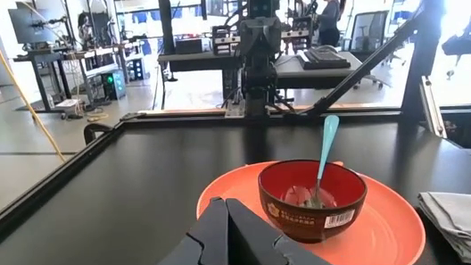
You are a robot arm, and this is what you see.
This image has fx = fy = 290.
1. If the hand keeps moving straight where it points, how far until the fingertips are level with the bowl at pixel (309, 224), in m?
Still 0.160 metres.
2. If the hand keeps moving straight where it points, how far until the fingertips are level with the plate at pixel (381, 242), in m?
Still 0.172 metres.
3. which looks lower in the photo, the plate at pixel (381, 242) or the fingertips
In the photo, the plate at pixel (381, 242) appears lower than the fingertips.
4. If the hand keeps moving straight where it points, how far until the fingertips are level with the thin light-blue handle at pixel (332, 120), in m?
Still 0.273 metres.
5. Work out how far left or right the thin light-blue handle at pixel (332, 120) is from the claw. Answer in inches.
Estimate: 6.3 inches right.
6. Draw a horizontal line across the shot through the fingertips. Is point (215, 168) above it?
Yes.
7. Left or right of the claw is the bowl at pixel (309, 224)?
That's right.
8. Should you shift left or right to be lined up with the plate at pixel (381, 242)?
From what I can see, right.
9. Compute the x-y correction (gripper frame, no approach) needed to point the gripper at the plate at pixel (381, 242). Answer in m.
It's 0.189 metres right and 0.134 metres down in the gripper's frame.
